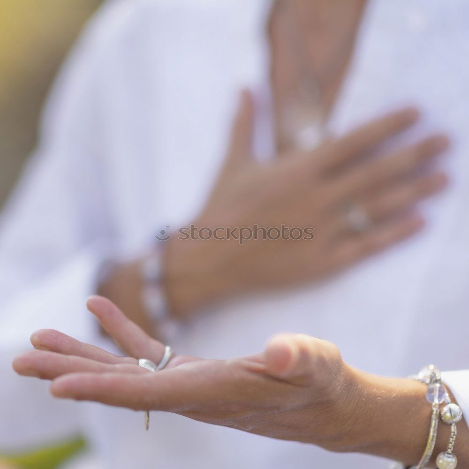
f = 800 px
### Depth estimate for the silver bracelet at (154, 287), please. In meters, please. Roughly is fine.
0.58

